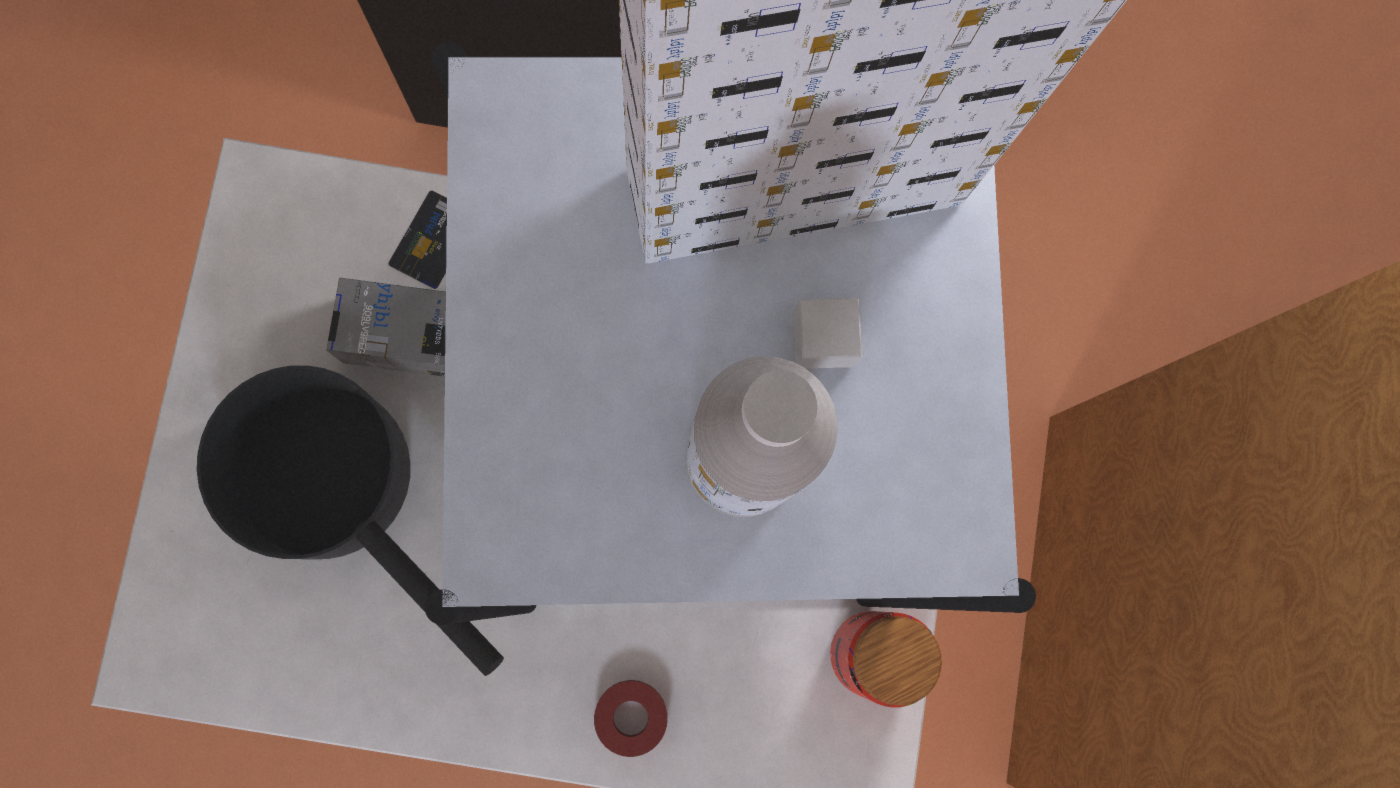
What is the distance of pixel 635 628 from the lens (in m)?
1.200

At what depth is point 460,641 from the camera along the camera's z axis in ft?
3.531

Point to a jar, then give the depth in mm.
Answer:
[886, 657], 1074 mm

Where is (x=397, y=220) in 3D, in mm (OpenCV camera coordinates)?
(-296, -169, 1252)

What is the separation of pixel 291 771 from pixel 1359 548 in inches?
58.80

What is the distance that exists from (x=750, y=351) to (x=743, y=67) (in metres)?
0.269

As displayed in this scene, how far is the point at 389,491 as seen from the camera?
112.4cm

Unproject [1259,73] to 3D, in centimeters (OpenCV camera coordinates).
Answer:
(93.9, -53.8, 215.1)

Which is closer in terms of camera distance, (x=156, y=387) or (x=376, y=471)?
(x=376, y=471)

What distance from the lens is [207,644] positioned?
46.52 inches

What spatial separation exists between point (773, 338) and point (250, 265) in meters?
0.701

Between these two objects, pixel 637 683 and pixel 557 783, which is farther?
pixel 557 783

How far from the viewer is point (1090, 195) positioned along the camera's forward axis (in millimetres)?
2105

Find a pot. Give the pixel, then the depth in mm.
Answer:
(316,479), 1205 mm

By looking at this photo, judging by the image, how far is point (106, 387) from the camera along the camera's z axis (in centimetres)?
198.8

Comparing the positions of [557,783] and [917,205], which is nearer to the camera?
[917,205]

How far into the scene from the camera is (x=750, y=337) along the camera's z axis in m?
0.732

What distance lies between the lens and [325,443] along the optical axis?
3.973 ft

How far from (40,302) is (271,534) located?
106.2 centimetres
